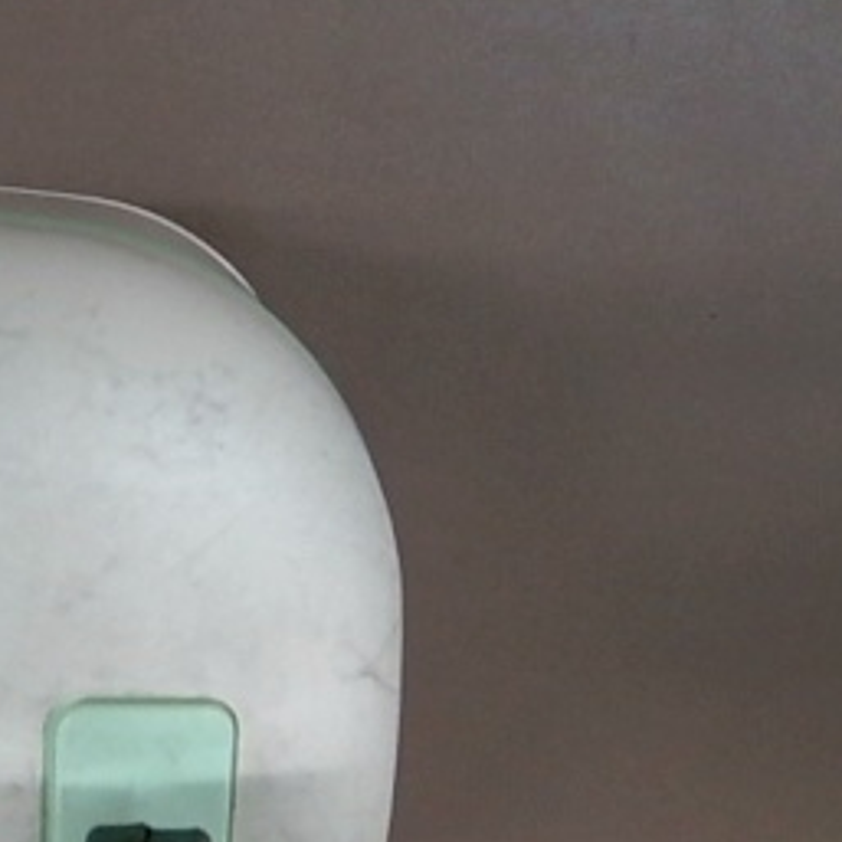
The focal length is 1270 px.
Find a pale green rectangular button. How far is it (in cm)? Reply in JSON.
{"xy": [145, 765], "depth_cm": 16.2}
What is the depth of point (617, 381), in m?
0.35
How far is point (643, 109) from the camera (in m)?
0.33
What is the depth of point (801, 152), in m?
0.34
